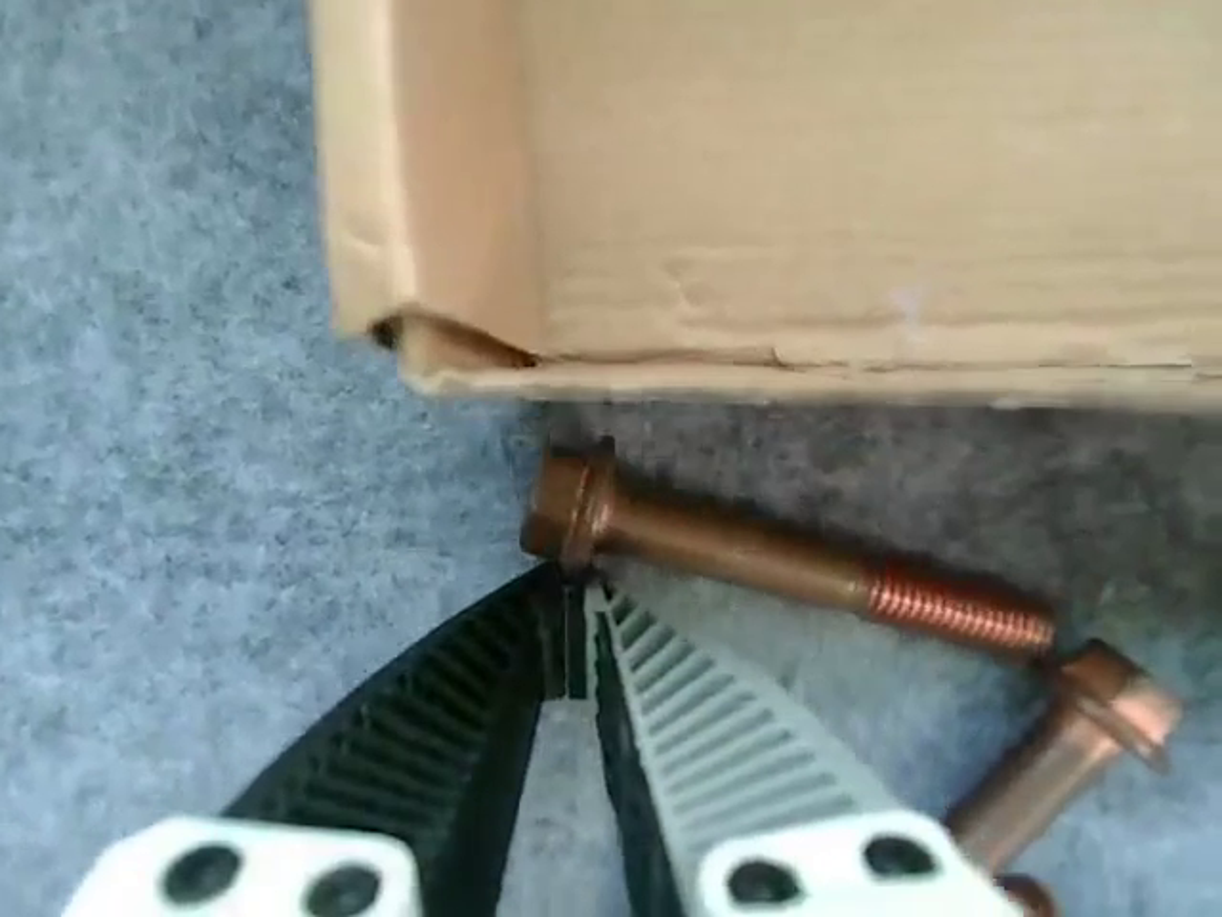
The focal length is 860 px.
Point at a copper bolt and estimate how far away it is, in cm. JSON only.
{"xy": [587, 511], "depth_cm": 11.7}
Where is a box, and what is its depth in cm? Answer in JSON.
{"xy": [732, 199], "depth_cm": 11.8}
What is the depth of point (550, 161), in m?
0.12
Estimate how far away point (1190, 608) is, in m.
0.12
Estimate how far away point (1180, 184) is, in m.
0.12
